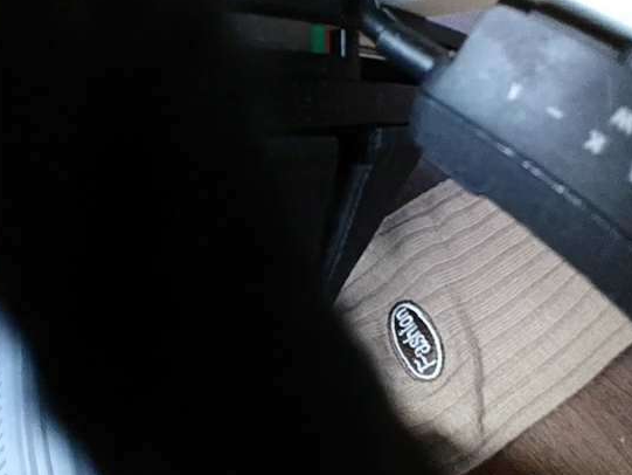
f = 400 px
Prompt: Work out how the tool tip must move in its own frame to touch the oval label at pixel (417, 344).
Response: Right 2.5 cm; up 1.3 cm; forward 2.6 cm.

